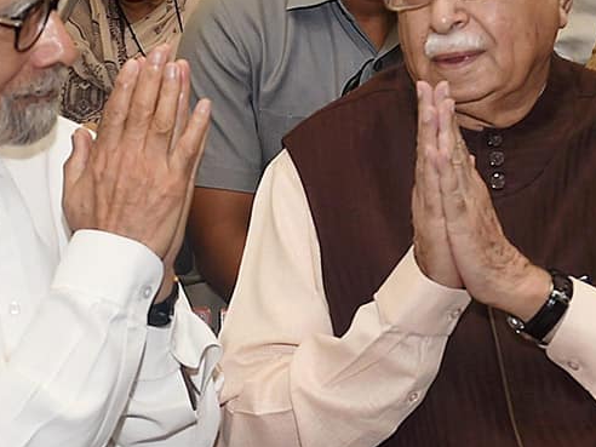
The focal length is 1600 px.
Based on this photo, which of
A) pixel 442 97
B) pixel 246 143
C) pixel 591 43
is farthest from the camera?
pixel 591 43

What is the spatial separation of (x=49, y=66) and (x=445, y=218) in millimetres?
536

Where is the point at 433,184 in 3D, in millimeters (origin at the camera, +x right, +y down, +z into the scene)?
(169, -49, 2016)

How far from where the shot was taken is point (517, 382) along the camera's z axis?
2.23 meters

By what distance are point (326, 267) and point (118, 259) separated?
617mm

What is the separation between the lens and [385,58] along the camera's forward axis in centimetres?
314

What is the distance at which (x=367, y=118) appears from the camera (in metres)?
2.37

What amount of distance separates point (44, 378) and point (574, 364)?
79 centimetres

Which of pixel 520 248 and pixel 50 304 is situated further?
pixel 520 248

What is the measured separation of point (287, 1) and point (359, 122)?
0.81m

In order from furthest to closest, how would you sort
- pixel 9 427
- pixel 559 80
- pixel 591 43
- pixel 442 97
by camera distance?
1. pixel 591 43
2. pixel 559 80
3. pixel 442 97
4. pixel 9 427

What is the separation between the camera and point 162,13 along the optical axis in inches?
149

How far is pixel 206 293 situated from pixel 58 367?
1.41m

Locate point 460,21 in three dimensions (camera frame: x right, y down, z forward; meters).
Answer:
(0.23, -0.29, 2.29)

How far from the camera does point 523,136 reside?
234cm

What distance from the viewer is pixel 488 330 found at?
2250 mm

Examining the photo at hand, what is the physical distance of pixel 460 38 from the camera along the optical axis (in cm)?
228

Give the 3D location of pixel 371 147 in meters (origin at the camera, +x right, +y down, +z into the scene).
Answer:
(0.11, -0.11, 2.35)

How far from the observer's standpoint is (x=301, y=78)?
3093 mm

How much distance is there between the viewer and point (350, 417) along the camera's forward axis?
2.13 meters

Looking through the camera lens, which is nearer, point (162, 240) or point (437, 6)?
point (162, 240)

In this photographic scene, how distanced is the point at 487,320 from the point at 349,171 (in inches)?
11.5

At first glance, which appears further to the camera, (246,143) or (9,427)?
(246,143)
